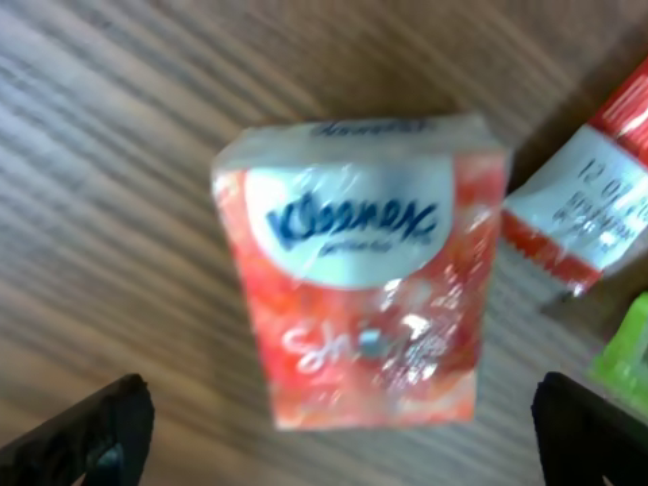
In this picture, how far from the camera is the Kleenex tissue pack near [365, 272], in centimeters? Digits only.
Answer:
8
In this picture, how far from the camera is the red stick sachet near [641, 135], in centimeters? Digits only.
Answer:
9
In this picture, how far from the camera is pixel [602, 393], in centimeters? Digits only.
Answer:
14
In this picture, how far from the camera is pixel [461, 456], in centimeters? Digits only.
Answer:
16
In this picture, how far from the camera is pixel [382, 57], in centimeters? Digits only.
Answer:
9
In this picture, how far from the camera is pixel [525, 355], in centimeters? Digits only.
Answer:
13
